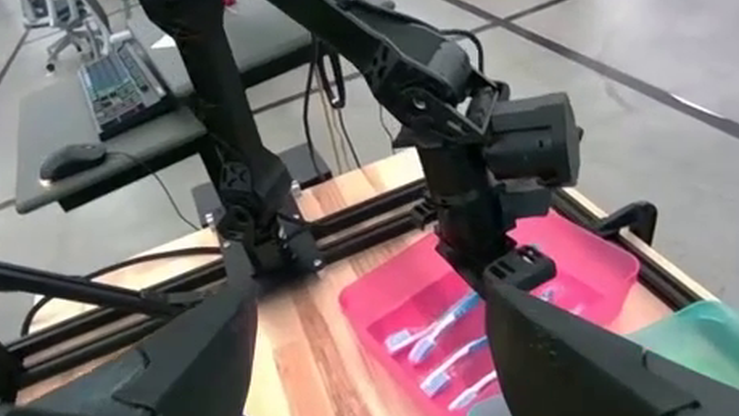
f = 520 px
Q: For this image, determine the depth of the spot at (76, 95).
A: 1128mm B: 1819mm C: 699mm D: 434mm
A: A
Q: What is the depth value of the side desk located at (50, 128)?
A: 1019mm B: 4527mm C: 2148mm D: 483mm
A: A
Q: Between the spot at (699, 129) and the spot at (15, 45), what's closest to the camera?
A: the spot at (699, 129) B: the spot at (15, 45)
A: A
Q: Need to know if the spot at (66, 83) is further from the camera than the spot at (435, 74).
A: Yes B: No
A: A
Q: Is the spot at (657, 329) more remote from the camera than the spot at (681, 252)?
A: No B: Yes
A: A
